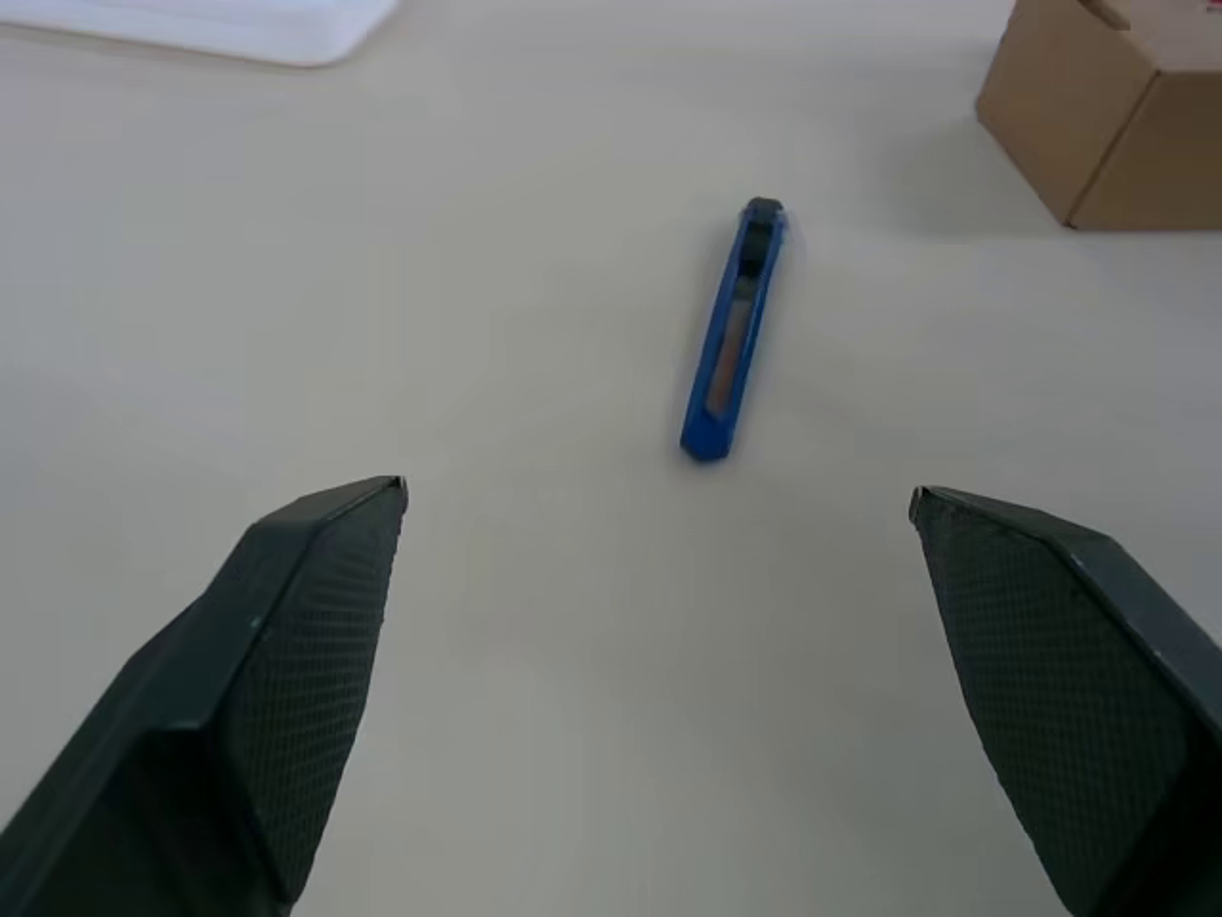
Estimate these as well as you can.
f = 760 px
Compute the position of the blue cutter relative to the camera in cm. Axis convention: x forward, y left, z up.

22.9, -3.8, 4.4

